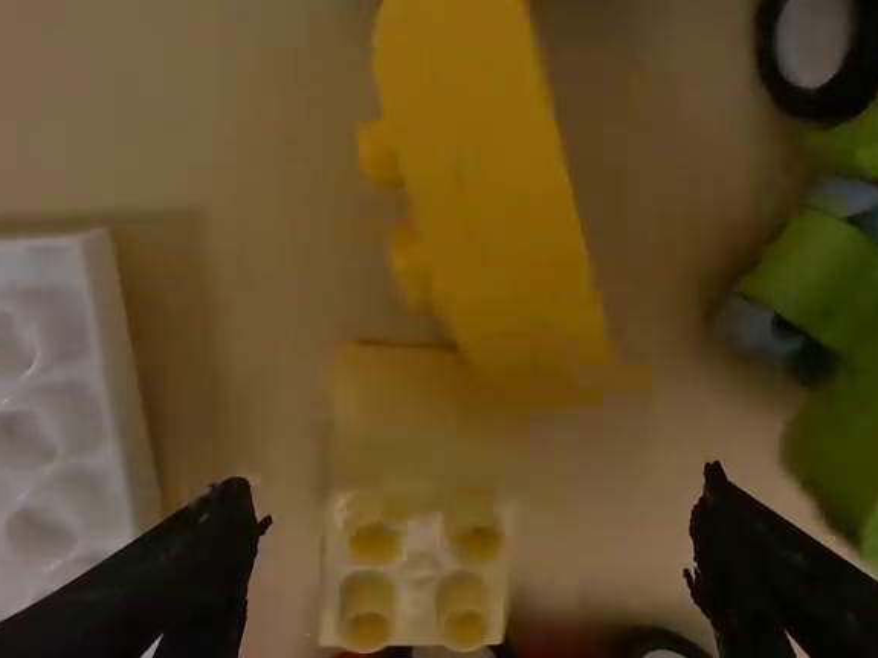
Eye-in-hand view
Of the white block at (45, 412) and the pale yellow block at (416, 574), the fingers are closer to the pale yellow block.
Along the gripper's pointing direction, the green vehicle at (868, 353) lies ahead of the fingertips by 1.3 cm.
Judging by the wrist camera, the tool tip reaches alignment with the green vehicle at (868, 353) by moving up.
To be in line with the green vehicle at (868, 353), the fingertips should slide 6.5 cm to the right.
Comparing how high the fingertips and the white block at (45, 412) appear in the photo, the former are lower.
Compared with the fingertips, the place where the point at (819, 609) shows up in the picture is lower.
